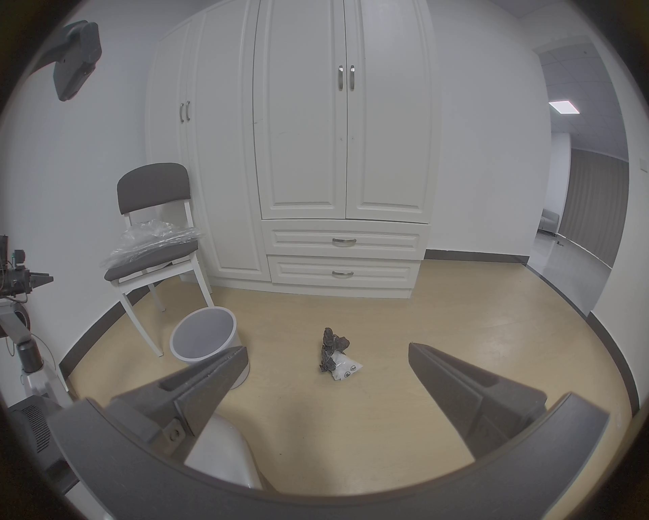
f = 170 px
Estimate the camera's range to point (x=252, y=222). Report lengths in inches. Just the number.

32.2

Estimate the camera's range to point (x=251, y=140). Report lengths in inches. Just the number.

25.1

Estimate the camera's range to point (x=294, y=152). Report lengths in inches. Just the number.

25.8

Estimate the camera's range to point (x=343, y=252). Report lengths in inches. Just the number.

32.5

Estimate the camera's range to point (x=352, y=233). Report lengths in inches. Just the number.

30.7

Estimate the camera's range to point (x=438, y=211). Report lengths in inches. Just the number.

47.2

